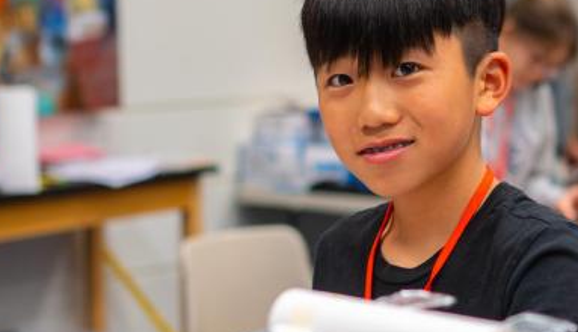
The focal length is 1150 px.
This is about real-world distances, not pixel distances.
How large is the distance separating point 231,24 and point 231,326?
5.85ft

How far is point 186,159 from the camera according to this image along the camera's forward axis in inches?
162

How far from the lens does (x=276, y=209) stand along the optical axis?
4769 mm

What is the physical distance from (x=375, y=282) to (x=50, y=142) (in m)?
3.10

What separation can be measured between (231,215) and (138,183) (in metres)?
1.05

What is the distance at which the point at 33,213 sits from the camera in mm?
3447

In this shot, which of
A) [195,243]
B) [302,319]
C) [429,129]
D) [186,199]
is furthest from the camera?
[186,199]

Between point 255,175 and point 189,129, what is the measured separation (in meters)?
0.34

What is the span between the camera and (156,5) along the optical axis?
4322 mm

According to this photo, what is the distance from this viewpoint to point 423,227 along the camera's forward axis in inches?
42.1

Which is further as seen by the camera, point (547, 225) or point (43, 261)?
point (43, 261)

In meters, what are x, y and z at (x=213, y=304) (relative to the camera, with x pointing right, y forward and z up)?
(-0.21, 3.14, -0.38)

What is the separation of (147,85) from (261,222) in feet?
2.70

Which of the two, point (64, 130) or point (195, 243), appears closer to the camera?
point (195, 243)

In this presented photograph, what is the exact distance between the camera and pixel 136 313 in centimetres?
442

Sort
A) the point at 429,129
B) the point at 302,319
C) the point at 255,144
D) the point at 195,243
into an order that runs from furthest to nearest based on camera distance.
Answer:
the point at 255,144, the point at 195,243, the point at 429,129, the point at 302,319

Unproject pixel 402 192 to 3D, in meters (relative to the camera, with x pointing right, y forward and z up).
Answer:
(0.10, 0.99, -0.02)

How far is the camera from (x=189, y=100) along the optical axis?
4.50 metres

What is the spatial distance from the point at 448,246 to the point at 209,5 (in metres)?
3.60

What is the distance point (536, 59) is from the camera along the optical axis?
277 centimetres

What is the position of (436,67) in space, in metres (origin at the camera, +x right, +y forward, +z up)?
(0.12, 0.96, 0.08)

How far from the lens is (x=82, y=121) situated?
4.14 metres

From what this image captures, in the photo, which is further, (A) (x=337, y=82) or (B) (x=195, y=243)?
(B) (x=195, y=243)
